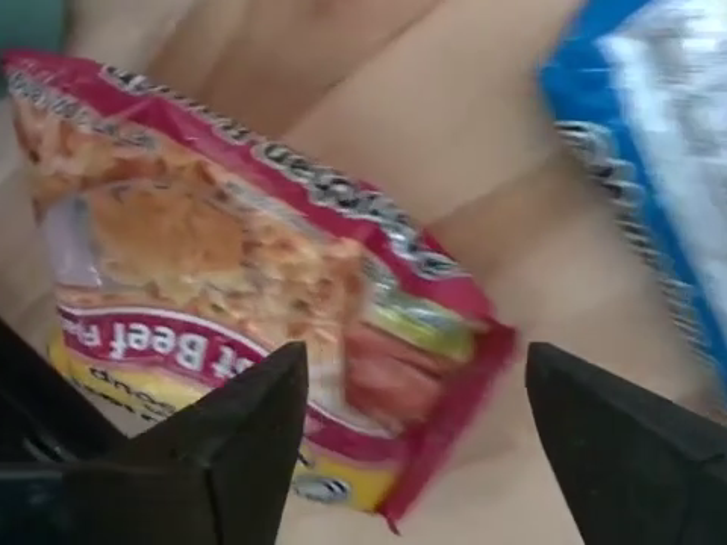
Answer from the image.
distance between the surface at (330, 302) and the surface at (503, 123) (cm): 6
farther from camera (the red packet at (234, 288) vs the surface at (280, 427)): red packet at (234, 288)
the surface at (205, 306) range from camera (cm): 12
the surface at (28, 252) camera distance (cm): 18
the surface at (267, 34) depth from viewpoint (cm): 12
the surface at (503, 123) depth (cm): 12
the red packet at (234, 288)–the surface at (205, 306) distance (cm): 1
